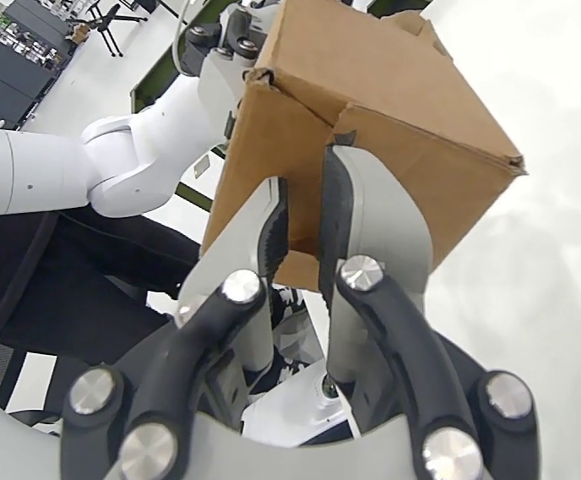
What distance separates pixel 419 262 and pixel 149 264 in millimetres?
869

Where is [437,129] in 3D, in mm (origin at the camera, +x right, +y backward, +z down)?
(46, -122, -35)

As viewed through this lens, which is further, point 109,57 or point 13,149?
point 109,57

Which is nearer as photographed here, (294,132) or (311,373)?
(294,132)

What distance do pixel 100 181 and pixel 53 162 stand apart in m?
0.051

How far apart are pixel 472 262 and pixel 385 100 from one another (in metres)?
0.363

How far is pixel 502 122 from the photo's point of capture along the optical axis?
17.87 inches

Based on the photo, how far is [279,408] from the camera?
842 mm

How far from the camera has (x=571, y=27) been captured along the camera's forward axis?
418mm

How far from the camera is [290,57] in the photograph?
0.120 metres

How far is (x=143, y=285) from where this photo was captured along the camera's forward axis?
94.2cm

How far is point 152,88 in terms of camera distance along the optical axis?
0.922 metres

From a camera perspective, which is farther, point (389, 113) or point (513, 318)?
point (513, 318)

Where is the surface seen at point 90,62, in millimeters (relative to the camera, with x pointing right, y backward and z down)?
(-1953, -3770, -1716)

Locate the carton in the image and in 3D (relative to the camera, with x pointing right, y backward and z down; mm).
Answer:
[381, 111], at (27, -117, -39)

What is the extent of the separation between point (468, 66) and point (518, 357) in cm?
37.2

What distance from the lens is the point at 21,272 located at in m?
0.680

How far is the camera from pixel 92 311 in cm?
79.4
